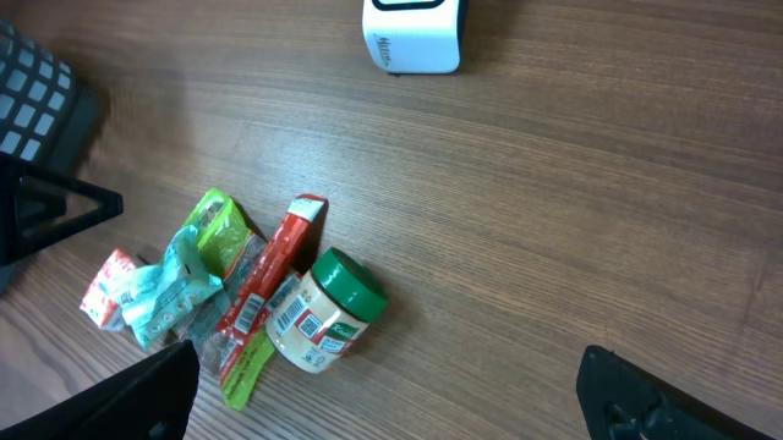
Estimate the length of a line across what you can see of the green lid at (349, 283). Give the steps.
Actual size ~ 6.3 cm
Edge pixels: (322, 256), (379, 313)
Size in pixels = sqrt((379 - 322)**2 + (313 - 256)**2) = 81 px
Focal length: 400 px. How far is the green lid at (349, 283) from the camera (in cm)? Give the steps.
Depth = focal length * actual size / size in pixels = 400 * 6.3 / 81 = 31.1 cm
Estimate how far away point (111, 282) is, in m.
0.388
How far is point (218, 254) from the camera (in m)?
0.402
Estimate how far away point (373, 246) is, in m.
0.368
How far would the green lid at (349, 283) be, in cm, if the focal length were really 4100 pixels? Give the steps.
Depth = focal length * actual size / size in pixels = 4100 * 6.3 / 81 = 318.9 cm
